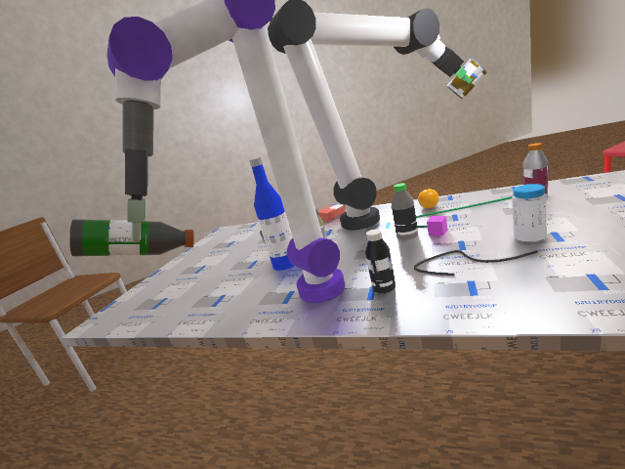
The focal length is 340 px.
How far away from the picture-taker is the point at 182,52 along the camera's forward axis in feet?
1.723

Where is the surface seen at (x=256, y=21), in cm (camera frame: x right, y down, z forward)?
(-9.1, -34.4, 54.6)

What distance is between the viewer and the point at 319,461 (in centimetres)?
108.9

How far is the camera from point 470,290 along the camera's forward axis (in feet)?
2.075

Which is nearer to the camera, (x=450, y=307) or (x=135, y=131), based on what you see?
(x=135, y=131)

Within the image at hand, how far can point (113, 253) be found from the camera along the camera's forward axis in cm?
51.7

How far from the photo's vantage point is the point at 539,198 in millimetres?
702

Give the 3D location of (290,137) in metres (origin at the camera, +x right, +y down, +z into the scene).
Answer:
(-0.041, -0.181, 0.627)

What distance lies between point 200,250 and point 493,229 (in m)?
0.970

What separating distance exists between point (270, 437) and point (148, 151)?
3.638 ft

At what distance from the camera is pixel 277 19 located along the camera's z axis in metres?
0.850

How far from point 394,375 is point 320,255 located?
2.920 ft

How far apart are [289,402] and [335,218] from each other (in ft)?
2.483

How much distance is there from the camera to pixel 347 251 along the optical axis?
0.934m

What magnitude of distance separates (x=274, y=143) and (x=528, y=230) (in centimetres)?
56.9

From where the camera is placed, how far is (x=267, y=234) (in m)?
0.891

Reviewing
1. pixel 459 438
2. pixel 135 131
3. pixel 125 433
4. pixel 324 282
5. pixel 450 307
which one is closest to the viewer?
pixel 135 131

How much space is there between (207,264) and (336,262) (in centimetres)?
55.6

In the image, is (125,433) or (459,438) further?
(125,433)

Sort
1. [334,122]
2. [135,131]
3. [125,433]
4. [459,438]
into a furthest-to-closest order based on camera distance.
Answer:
[125,433]
[459,438]
[334,122]
[135,131]

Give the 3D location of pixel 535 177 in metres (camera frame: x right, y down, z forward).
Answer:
(0.611, -0.156, 0.923)

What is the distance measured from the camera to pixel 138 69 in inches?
19.01
